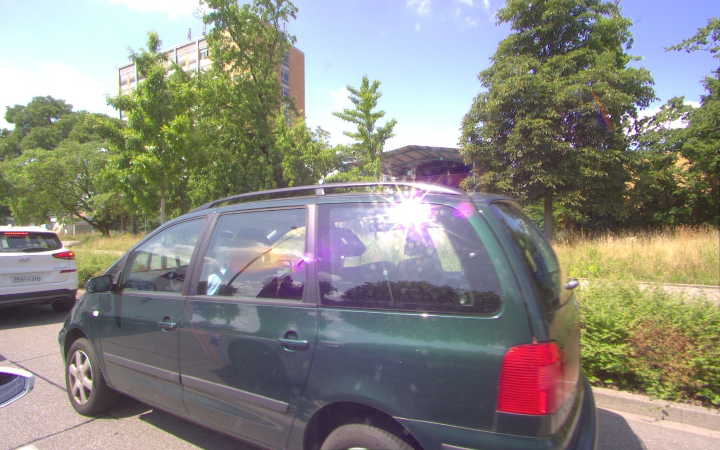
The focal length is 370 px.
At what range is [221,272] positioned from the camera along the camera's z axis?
8.83 feet

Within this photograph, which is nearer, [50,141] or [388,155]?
[388,155]

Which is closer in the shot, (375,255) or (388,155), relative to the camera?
(375,255)

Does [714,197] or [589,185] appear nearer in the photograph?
[589,185]

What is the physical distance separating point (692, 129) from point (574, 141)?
5396mm

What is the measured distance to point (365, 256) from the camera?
2018mm

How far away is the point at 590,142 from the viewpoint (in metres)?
15.1

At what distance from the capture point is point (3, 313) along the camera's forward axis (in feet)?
22.7

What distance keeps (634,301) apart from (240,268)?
370cm

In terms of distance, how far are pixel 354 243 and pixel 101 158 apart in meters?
32.2

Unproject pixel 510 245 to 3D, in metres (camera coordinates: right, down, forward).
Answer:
(0.61, 0.05, 1.51)

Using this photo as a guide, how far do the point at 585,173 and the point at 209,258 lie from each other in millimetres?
13596

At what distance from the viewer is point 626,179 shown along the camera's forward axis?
1366cm

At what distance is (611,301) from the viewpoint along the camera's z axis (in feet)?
12.7

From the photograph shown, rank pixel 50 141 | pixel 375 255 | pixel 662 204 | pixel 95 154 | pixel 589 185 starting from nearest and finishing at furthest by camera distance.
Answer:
1. pixel 375 255
2. pixel 589 185
3. pixel 662 204
4. pixel 95 154
5. pixel 50 141

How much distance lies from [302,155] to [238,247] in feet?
54.8

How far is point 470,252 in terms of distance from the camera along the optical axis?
155cm

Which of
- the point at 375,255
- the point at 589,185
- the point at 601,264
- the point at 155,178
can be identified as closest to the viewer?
the point at 375,255

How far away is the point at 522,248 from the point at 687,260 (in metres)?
11.1

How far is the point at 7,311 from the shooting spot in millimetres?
7111

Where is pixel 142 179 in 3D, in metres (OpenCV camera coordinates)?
(-5.00, -1.16, 8.43)

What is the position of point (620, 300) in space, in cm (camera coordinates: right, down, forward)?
(267, 68, 378)

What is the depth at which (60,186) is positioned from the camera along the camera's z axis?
3089cm
